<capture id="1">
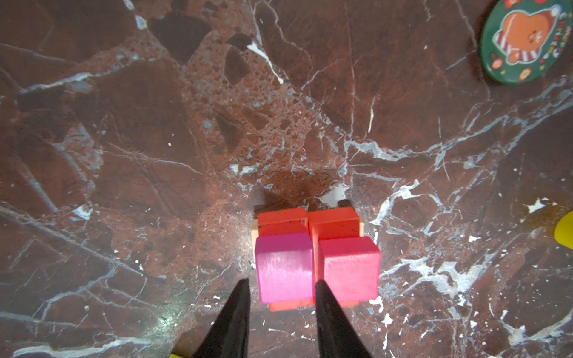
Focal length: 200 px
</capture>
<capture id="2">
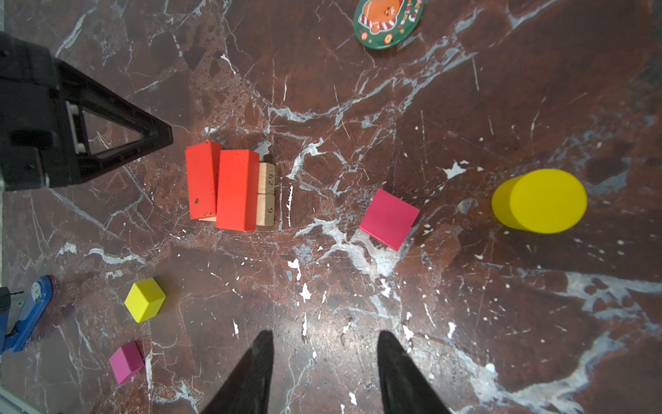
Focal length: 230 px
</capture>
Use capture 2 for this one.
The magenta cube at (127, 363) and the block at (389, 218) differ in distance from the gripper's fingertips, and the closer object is the block.
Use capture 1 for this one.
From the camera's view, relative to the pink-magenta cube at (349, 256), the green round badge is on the right.
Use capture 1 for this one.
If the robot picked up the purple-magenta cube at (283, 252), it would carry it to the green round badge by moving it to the right in the frame.
